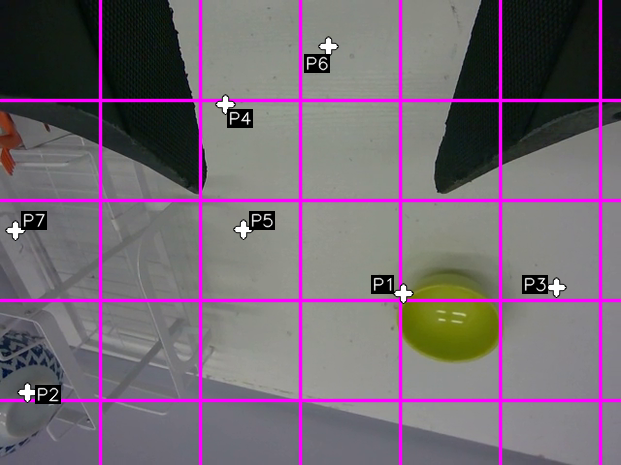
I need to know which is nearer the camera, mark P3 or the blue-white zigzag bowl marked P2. blue-white zigzag bowl marked P2
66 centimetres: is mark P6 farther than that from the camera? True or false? False.
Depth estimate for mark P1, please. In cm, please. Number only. 48.5
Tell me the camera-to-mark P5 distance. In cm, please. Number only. 51.8
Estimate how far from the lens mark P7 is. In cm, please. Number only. 68.9
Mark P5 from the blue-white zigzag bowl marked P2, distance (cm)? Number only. 28.7
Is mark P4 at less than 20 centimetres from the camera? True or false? False.
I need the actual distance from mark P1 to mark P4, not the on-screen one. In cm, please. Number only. 32.0
